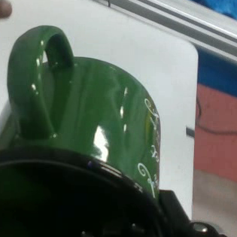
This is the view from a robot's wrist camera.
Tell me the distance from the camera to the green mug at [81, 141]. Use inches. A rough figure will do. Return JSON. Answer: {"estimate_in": 6}
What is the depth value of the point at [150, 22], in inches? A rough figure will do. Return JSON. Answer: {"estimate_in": 37}
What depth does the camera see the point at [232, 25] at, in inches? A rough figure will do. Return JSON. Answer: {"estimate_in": 39}
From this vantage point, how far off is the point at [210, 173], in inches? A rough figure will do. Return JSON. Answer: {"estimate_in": 58}
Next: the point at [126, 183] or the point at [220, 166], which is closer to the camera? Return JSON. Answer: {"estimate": "point at [126, 183]"}
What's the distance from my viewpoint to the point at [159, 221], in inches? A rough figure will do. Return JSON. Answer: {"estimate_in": 6}
